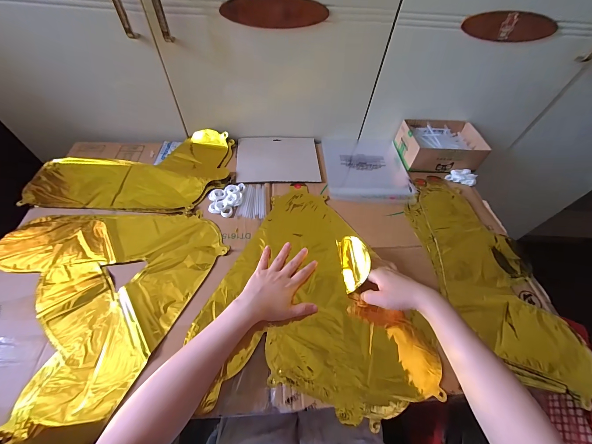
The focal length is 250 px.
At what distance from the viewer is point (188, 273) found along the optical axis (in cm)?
44.9

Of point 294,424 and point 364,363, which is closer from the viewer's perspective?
point 364,363

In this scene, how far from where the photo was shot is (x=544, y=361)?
1.335 feet

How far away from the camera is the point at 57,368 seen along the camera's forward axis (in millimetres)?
362

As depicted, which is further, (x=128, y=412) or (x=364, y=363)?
(x=364, y=363)

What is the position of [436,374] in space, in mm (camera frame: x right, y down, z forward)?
(214, 232, 387)

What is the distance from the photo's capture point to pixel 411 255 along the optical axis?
50.1 centimetres

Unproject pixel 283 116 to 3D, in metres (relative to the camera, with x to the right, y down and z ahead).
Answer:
(-0.034, -0.279, 0.672)

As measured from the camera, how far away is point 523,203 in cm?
118.7

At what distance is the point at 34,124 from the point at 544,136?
1861 mm

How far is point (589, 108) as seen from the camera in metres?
0.921

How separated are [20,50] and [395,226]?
1096 mm

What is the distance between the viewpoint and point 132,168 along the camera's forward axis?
0.588 meters

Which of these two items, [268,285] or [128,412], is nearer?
[128,412]

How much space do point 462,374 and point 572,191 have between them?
3.941 ft

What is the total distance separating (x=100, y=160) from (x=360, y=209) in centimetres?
62.5

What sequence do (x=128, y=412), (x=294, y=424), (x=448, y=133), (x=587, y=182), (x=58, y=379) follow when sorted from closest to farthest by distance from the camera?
1. (x=128, y=412)
2. (x=58, y=379)
3. (x=294, y=424)
4. (x=448, y=133)
5. (x=587, y=182)

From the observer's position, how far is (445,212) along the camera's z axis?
566mm

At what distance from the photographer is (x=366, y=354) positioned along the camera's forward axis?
399 millimetres

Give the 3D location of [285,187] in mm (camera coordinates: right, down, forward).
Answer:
(-25, -79, 585)

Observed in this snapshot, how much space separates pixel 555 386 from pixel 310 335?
1.236ft

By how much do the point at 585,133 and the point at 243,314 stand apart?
4.562ft

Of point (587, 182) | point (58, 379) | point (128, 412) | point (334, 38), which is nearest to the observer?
point (128, 412)
